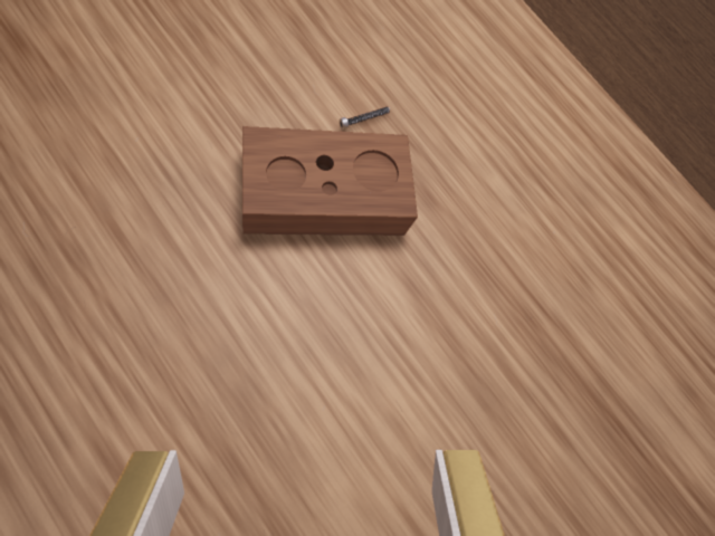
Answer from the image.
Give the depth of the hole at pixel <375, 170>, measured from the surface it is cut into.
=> Roughly 0.4 cm
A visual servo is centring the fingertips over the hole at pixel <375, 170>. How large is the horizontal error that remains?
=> Roughly 20.1 cm
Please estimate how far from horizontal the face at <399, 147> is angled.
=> Roughly 0 deg
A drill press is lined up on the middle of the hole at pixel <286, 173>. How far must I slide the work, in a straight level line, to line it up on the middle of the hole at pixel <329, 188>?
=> Roughly 3.1 cm
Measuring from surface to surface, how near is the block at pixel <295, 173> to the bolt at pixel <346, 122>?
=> Roughly 2.2 cm
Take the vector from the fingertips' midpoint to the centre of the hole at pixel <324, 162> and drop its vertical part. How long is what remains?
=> Roughly 19.5 cm
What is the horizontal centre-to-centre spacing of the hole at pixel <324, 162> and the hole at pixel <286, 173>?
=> Roughly 2.9 cm
